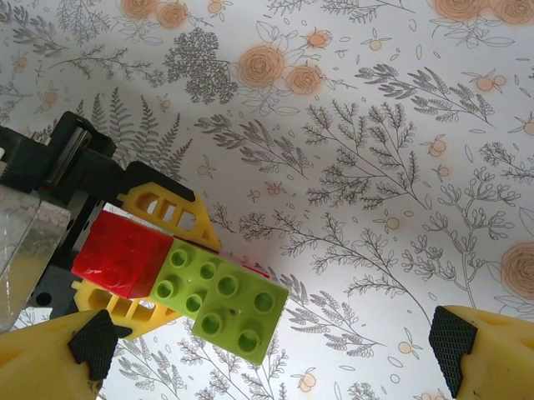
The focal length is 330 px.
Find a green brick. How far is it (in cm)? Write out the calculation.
Pixel: (238, 317)
Edges: (225, 349), (257, 274)
Span in pixels = √((257 - 225)² + (349 - 274)²) = 82 px
True span ≈ 3.3 cm
Distance = focal length × true span / span in pixels = 330 × 3.3 / 82 = 13.3 cm
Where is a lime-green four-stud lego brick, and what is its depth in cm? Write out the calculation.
Pixel: (180, 287)
Edges: (171, 308), (199, 248)
Span in pixels = √((199 - 171)² + (308 - 248)²) = 66 px
True span ≈ 3.1 cm
Distance = focal length × true span / span in pixels = 330 × 3.1 / 66 = 15.5 cm
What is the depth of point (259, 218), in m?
0.27
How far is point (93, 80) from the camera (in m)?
0.32
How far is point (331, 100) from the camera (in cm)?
26.9
